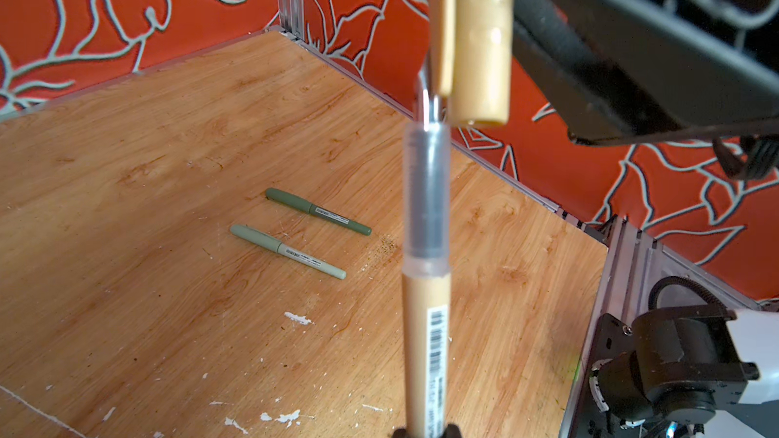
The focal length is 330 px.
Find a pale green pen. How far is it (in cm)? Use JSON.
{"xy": [255, 237], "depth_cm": 37.4}
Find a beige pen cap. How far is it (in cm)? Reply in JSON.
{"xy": [479, 99], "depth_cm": 6.4}
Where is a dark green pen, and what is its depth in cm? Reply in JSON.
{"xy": [291, 200], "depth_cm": 41.5}
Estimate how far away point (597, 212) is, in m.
0.603
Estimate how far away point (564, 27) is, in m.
0.080
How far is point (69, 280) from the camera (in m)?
0.312
